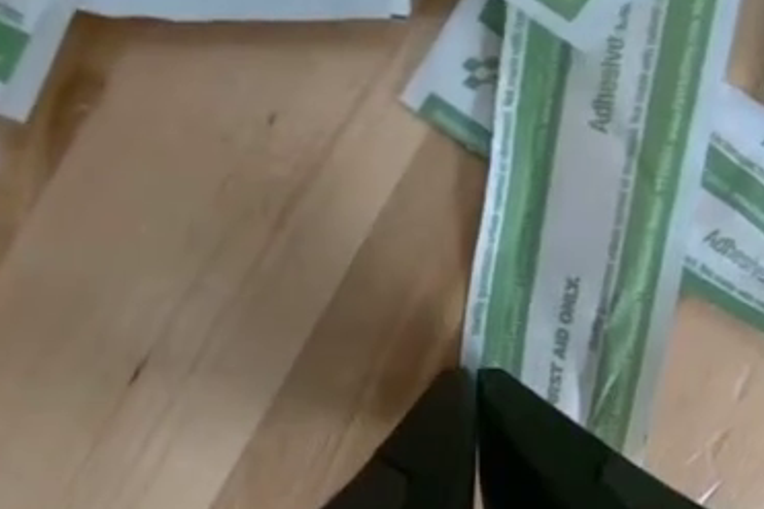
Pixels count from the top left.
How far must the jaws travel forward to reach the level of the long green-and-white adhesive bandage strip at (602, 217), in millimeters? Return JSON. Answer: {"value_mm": 10}
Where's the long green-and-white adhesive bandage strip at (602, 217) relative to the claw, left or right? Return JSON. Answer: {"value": "right"}
